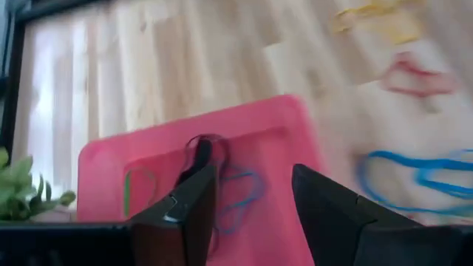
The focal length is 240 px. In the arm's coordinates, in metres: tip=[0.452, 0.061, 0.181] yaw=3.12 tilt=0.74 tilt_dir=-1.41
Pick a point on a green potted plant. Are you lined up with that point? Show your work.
Green potted plant: pixel (24, 204)
Going straight down, the gripper lands at: (274, 209)
Gap right in the image ≈ -0.229 m
Gap up in the image ≈ 0.000 m
Image right, in the arm's axes = (cos(yaw), sin(yaw)) = (cos(3.12), sin(3.12)) = (-1.000, 0.022)
Image up, in the arm's axes = (-sin(yaw), cos(yaw)) = (-0.022, -1.000)
Move = gap right · image right + gap up · image up = -0.229 · (-1.000, 0.022) + 0.000 · (-0.022, -1.000) = (0.229, -0.005) m
New position = tip + move = (0.452, 0.061) + (0.229, -0.005) = (0.681, 0.056) m
Distance to move = √(0.229² + (-0.005)²) = 0.229 m
Lined up (within 0.02 m)? 0.229 ≥ 0.02, so no
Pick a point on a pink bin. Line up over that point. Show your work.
Pink bin: pixel (264, 126)
Going straight down, the gripper lands at: (274, 209)
Gap right in the image ≈ -0.006 m
Gap up in the image ≈ 0.100 m
Image right, in the arm's axes = (cos(yaw), sin(yaw)) = (cos(3.12), sin(3.12)) = (-1.000, 0.022)
Image up, in the arm's axes = (-sin(yaw), cos(yaw)) = (-0.022, -1.000)
Move = gap right · image right + gap up · image up = -0.006 · (-1.000, 0.022) + 0.100 · (-0.022, -1.000) = (0.004, -0.100) m
New position = tip + move = (0.452, 0.061) + (0.004, -0.100) = (0.456, -0.039) m
Distance to move = √(0.004² + (-0.100)²) = 0.100 m
Lined up before moving (within 0.02 m)? 0.100 ≥ 0.02, so no
